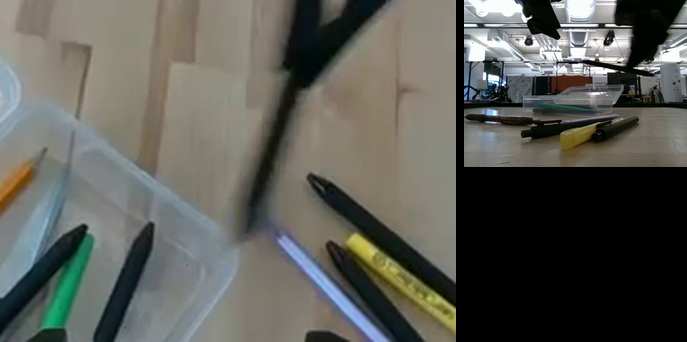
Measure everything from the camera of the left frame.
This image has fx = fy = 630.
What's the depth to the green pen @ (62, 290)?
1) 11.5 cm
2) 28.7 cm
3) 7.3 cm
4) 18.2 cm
2
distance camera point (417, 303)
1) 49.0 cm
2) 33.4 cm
2
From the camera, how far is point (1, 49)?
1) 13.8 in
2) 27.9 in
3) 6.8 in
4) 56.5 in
1
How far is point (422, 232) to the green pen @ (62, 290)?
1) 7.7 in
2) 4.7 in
1
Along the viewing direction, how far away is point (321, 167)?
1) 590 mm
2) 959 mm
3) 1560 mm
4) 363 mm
4
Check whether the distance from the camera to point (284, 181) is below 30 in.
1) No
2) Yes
2
